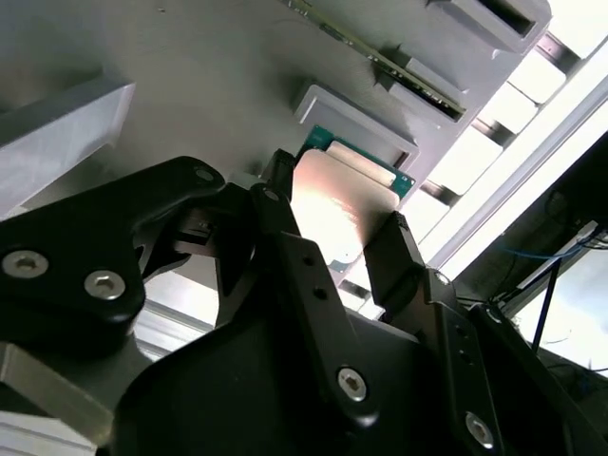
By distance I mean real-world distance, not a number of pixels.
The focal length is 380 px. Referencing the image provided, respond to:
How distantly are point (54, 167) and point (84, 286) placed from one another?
94 mm

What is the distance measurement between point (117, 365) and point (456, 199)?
18.6cm

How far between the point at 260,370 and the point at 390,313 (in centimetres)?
6.9

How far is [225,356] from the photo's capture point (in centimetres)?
6.5

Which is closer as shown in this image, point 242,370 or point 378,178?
point 242,370

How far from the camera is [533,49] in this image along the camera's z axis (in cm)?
16.4

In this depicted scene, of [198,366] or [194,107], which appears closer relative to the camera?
[198,366]

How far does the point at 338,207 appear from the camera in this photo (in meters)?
0.147

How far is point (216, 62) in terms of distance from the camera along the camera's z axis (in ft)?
0.529

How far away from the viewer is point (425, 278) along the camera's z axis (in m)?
0.119

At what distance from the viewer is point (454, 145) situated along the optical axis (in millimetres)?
187

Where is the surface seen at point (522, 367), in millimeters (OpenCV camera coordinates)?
(55, 35, 92)

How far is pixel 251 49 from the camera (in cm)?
15.8

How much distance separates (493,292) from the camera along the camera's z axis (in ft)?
4.334

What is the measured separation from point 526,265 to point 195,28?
4.320 feet

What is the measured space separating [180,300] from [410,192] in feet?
0.515

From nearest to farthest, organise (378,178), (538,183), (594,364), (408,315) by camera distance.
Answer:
1. (408,315)
2. (378,178)
3. (538,183)
4. (594,364)

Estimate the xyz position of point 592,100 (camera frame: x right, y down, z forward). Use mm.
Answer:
(137, -59, 176)

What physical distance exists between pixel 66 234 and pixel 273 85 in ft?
0.390

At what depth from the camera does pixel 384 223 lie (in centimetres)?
15.3

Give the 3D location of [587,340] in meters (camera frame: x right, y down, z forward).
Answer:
(0.990, 0.399, 1.292)

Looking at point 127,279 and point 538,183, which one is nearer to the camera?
point 127,279

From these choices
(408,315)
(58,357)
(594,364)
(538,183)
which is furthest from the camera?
(594,364)
